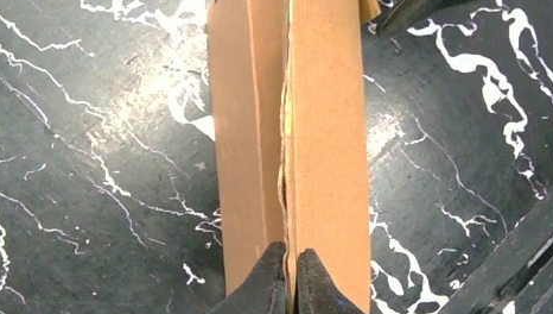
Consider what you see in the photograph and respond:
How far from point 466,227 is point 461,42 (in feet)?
0.394

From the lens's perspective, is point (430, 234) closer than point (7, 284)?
No

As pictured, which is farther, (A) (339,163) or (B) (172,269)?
(B) (172,269)

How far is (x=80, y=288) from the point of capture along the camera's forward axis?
0.934 feet

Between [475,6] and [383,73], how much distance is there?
77mm

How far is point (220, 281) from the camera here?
0.299 metres

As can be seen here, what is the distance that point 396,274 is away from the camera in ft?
1.051

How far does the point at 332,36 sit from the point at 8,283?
221mm

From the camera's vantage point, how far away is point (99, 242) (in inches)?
11.30

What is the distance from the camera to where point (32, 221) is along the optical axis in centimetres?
28.1

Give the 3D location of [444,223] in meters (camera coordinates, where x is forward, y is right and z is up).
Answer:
(0.327, 0.109, -0.043)

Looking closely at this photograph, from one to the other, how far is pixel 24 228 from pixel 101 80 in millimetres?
90

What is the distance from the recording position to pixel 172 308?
29.4 cm

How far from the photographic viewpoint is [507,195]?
336 mm

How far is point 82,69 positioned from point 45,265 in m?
0.108

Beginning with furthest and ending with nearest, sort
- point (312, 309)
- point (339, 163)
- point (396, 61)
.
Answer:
point (396, 61), point (339, 163), point (312, 309)

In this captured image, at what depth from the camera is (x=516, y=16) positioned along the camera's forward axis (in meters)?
0.337

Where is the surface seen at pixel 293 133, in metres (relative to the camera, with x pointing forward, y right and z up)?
(0.159, 0.006, 0.007)

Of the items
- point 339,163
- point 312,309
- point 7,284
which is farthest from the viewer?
point 7,284

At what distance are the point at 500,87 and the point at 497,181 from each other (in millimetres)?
62

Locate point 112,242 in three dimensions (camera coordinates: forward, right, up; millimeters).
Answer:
(288, -92, -48)

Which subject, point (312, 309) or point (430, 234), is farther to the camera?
point (430, 234)

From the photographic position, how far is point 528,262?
0.343 meters
